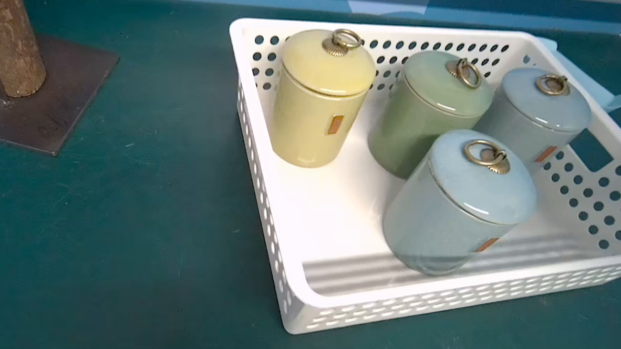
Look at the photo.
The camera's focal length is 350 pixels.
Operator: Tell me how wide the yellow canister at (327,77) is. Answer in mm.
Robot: 69 millimeters.
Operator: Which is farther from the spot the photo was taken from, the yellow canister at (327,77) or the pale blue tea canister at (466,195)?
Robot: The yellow canister.
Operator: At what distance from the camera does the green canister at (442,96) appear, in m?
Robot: 0.282 meters.
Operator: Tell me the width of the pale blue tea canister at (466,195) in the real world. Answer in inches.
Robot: 2.9 inches.
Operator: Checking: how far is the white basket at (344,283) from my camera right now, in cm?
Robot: 28.1 centimeters.
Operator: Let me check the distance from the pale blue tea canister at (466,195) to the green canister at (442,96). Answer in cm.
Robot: 9.4 centimeters.
